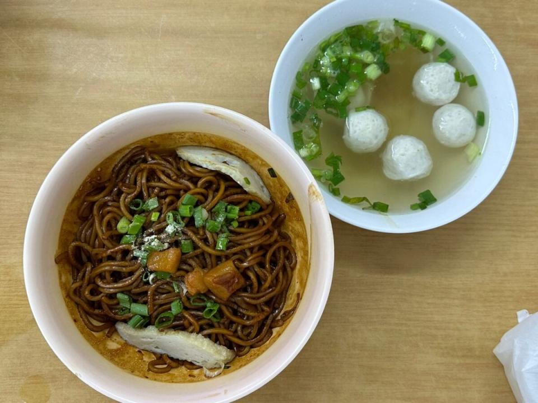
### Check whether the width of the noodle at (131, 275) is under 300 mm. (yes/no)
Yes.

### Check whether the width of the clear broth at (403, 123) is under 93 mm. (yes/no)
No.

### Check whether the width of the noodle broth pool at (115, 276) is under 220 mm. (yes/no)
Yes.

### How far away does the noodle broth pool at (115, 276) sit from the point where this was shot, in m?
0.381

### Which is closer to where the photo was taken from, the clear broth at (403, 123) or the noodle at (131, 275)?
noodle

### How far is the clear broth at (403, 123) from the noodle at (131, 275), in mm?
214

